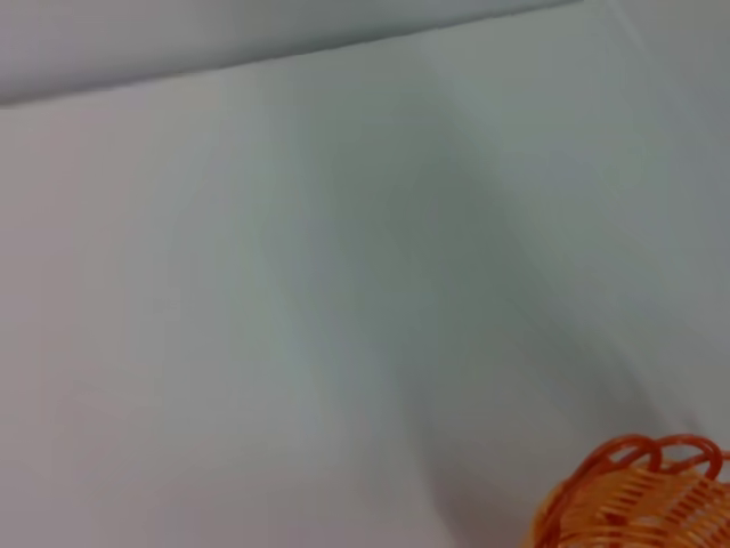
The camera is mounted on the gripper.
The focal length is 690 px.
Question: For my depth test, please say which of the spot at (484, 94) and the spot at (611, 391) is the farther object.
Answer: the spot at (484, 94)

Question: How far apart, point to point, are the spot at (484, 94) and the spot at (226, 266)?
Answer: 19.7 centimeters

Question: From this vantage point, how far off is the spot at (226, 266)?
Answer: 32.8 centimeters

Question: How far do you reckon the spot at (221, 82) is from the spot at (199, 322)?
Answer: 14.0 centimeters

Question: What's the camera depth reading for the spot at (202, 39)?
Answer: 35.9 centimeters

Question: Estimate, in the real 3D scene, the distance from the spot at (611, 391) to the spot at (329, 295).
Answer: 15.0 centimeters

